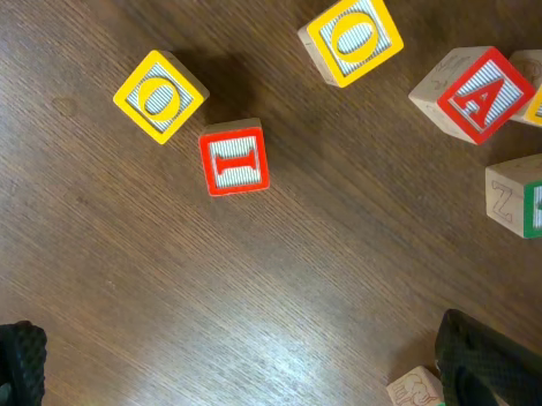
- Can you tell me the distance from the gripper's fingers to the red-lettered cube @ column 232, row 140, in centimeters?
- 10.0 centimeters
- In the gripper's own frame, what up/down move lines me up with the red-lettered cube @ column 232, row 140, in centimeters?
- up by 2.5 centimeters
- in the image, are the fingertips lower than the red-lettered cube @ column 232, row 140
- yes
